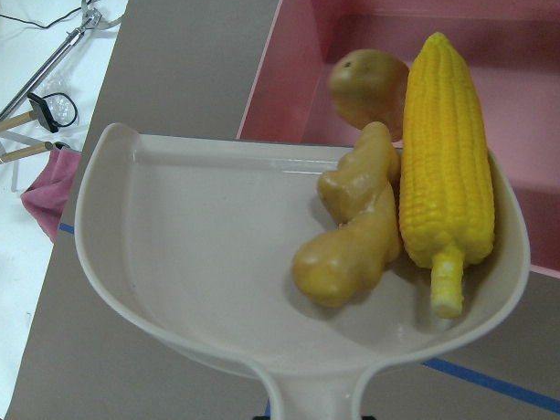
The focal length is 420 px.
pixel (225, 383) depth value (inches): 18.8
which farther pixel (9, 64) or pixel (554, 160): pixel (9, 64)
point-to-point distance pixel (479, 47)–pixel (327, 225) (inches): 11.6
measured distance pixel (225, 383) to pixel (237, 37) (inches): 16.7
